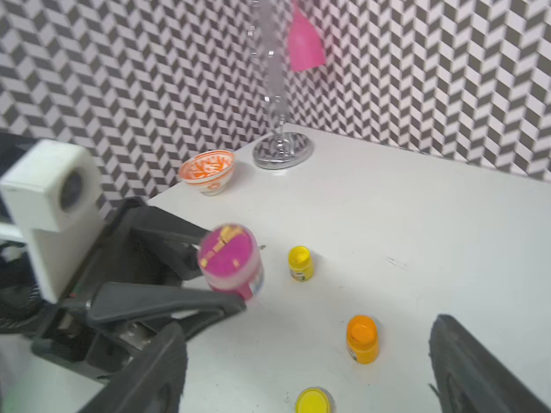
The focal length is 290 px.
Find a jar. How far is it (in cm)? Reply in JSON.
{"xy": [231, 260], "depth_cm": 16.2}
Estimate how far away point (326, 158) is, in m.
0.690
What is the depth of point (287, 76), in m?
0.836
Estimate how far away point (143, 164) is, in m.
0.662
